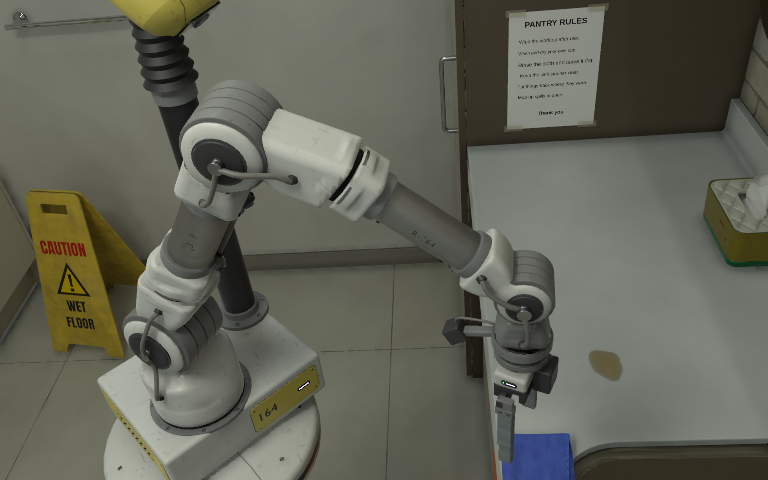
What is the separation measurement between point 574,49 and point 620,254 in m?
0.510

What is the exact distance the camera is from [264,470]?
41.00 inches

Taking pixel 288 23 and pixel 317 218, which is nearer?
pixel 288 23

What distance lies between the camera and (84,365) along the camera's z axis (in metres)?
2.583

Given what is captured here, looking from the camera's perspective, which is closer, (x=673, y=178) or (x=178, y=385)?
(x=178, y=385)

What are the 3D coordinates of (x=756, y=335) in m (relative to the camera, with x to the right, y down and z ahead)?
(0.649, 0.166, 1.238)

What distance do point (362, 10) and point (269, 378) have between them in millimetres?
1486

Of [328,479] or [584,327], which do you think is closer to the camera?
[584,327]

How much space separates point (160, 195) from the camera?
2.698m

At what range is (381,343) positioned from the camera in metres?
2.530

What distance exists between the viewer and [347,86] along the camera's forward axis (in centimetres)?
238.4

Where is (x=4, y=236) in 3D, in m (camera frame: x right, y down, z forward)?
(-1.427, -0.013, 2.671)

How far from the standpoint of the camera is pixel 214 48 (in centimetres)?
231.6

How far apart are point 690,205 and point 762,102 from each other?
0.296 meters

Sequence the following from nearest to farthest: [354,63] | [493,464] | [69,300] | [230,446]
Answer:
[230,446]
[493,464]
[354,63]
[69,300]

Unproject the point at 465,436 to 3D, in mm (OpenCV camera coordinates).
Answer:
(252, 607, 2193)

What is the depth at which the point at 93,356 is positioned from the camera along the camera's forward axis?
261.5 cm

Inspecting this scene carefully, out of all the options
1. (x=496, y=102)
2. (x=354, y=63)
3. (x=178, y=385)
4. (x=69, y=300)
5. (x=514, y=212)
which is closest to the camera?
(x=178, y=385)

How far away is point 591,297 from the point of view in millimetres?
1348

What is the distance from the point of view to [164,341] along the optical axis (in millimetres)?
898

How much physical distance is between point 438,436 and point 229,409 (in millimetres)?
1308

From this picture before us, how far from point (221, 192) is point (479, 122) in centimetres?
115.3

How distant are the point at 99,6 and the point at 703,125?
181.3 centimetres
